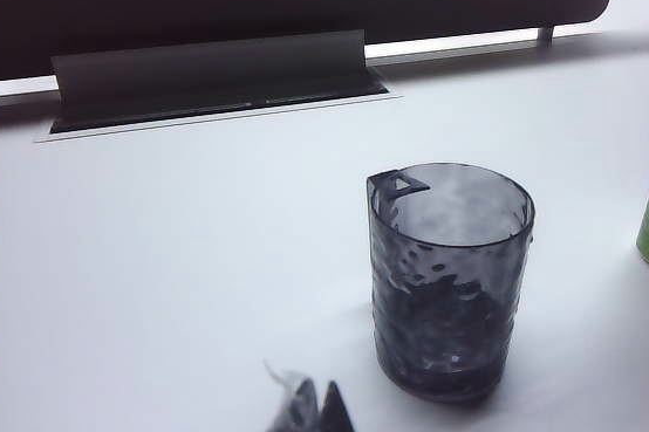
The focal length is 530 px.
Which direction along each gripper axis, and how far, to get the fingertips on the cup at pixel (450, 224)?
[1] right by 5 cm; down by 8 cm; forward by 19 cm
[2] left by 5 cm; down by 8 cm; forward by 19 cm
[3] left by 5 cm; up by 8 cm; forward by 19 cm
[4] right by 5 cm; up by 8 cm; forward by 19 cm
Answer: 1
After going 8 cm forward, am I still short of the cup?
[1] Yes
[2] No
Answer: 1
